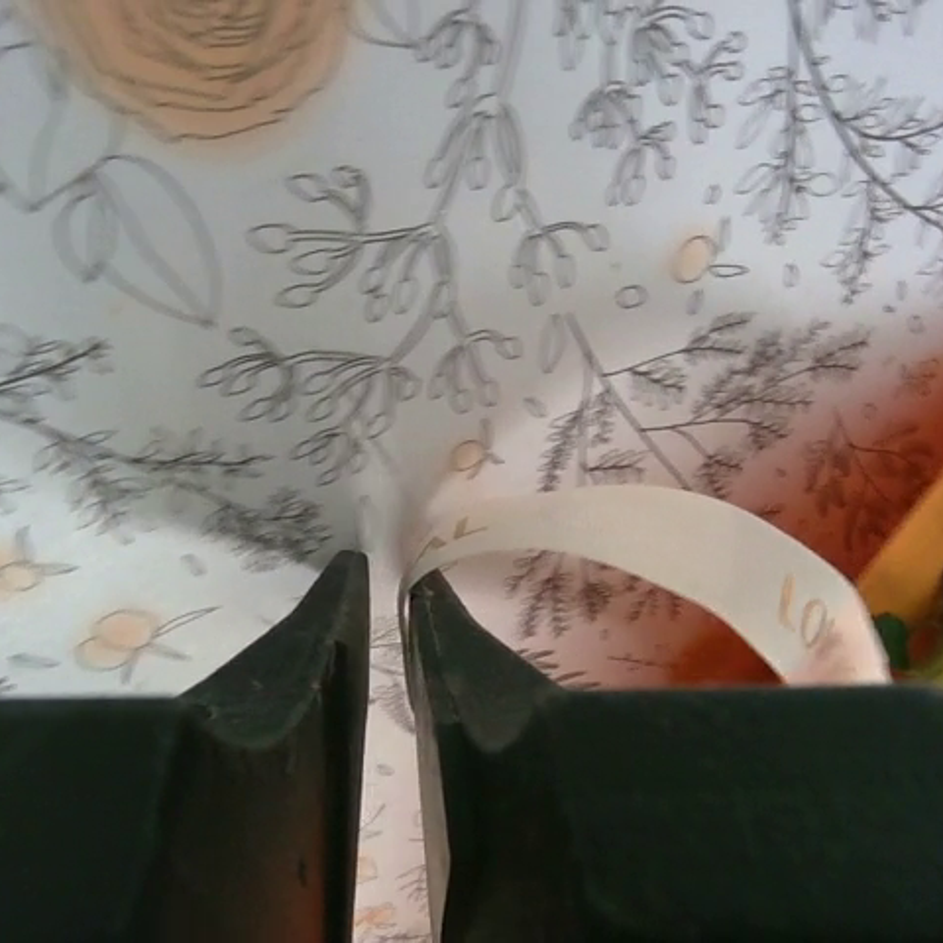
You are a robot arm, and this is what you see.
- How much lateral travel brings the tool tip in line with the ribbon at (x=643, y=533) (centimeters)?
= 5.8 right
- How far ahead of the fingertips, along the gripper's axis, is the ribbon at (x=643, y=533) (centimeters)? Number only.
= 1.9
